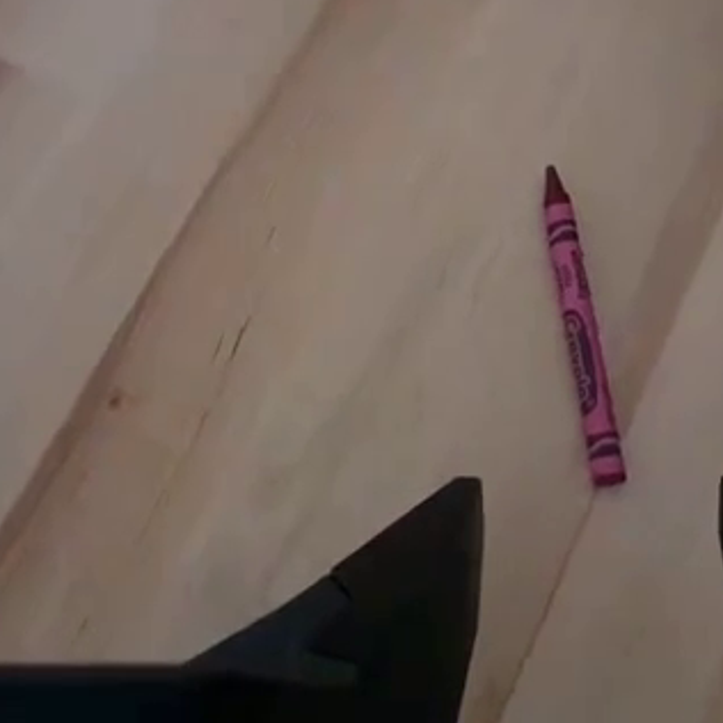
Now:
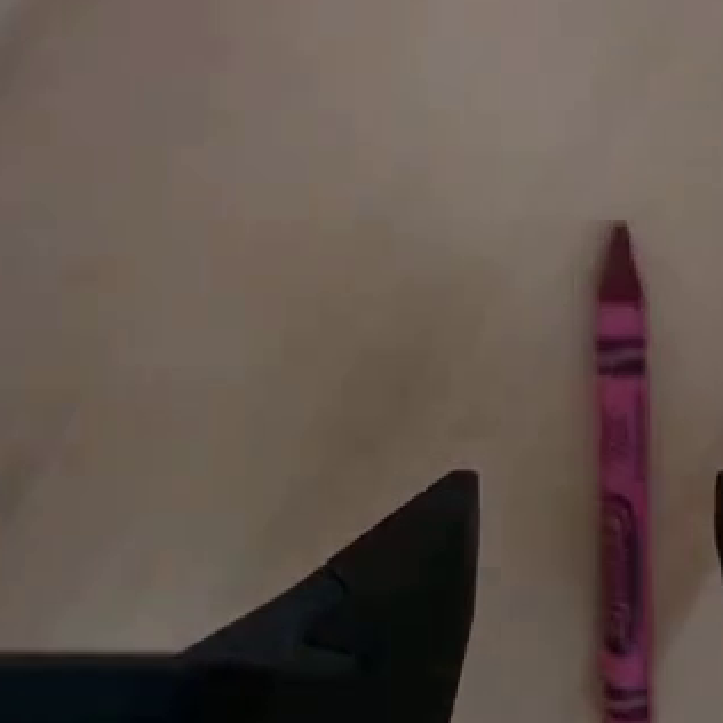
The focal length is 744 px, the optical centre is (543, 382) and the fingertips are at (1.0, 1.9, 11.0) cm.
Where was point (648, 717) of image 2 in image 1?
[620, 455]
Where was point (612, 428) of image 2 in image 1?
[560, 272]
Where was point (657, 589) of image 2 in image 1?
[609, 366]
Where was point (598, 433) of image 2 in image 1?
[557, 283]
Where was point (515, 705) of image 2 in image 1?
[527, 456]
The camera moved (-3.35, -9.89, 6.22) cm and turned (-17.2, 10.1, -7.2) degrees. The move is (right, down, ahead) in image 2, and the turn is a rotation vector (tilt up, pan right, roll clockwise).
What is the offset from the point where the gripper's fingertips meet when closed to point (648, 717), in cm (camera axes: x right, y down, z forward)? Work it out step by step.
Match in image 1: (620, 455)
Lens distortion: small
With the camera's turn undone = (620, 455) rotated by (17.2, -10.1, 7.2) degrees = (492, 230)
Disparity in y = 230 - 717 = -487 px
Pixels from centre = 230 - 382 = -152 px
Depth = (focal length * move down - pixels from centre * move ahead) / disparity = (744 * (-9.89) - (-152) * 6.22) / (-487) = (-7358.16 - (-945.44)) / (-487) = -6412.72 / (-487) = 13.2 cm
Right of the camera = (x - centre x) * depth / focal length = (648 - 543) * 13.2 / 744 = 1.9 cm
Down from the camera = (y - centre y) * depth / focal length = (717 - 382) * 13.2 / 744 = 5.9 cm
From the fingertips = (right, down, depth) - fingertips = (1.9, 5.9, 13.2) - (1.0, 1.9, 11.0) = (0.9, 4.0, 2.2) cm
Is that point where the fingertips would close? no
